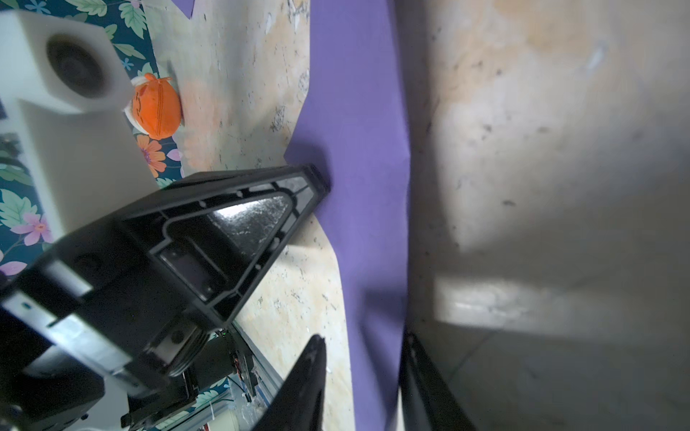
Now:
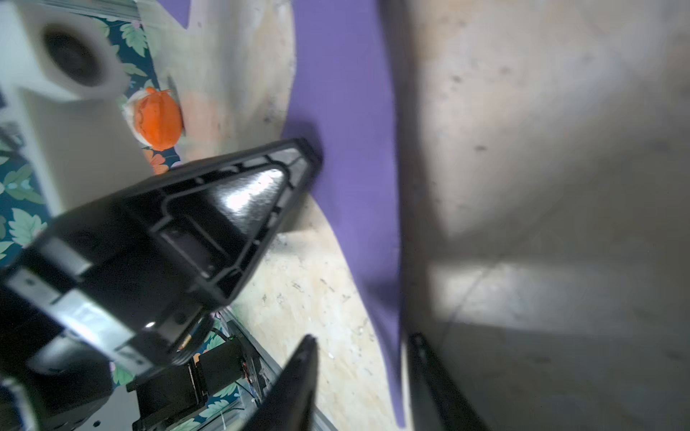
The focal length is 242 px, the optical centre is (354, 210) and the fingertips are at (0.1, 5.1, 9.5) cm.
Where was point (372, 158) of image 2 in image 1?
[387, 190]
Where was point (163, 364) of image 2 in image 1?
[158, 386]
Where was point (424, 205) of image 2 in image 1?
[441, 246]
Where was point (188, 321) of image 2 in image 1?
[185, 340]
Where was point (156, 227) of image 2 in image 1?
[155, 249]
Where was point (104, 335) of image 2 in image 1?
[101, 358]
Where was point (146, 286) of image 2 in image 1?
[144, 309]
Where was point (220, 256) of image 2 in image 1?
[219, 278]
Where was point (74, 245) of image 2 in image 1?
[74, 268]
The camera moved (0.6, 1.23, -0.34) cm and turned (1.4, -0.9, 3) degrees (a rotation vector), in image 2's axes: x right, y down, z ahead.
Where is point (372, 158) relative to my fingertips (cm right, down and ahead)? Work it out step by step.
In image 1: (387, 190)
Lens distortion: small
Corrected for the turn = (387, 190) rotated by (-1.4, 0.9, -3) degrees = (390, 194)
Parallax in y = 194 - 158 = 36 px
Pixels from centre = 194 - 210 = -16 px
Depth = (focal length * move down - pixels from centre * move ahead) / parallax = (242 * 1.23 - (-16) * (-0.34)) / 36 = (297.66 - 5.44) / 36 = 292.22 / 36 = 8.1 cm
Right of the camera = (x - centre x) * depth / focal length = (372 - 354) * 8.1 / 242 = 0.6 cm
Down from the camera = (y - centre y) * depth / focal length = (158 - 210) * 8.1 / 242 = -1.7 cm
From the fingertips = (right, down, depth) - fingertips = (0.6, -1.7, 8.1) - (0.1, 5.1, 9.5) = (0.5, -6.8, -1.4) cm
Between the fingers? no
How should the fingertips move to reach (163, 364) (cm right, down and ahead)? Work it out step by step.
In image 1: (158, 386)
Lens distortion: small
Corrected for the turn = (158, 386) rotated by (-1.4, 0.9, -3) degrees = (170, 403)
Parallax in y = 403 - 364 = 39 px
Pixels from centre = 403 - 210 = 193 px
Depth = (focal length * move down - pixels from centre * move ahead) / parallax = (242 * 1.23 - 193 * (-0.34)) / 39 = (297.66 - (-65.62)) / 39 = 363.28 / 39 = 9.3 cm
Right of the camera ≈ -7.4 cm
Down from the camera ≈ 5.6 cm
From the fingertips = (right, down, depth) - fingertips = (-7.4, 5.6, 9.3) - (0.1, 5.1, 9.5) = (-7.5, 0.5, -0.2) cm
Between the fingers? no
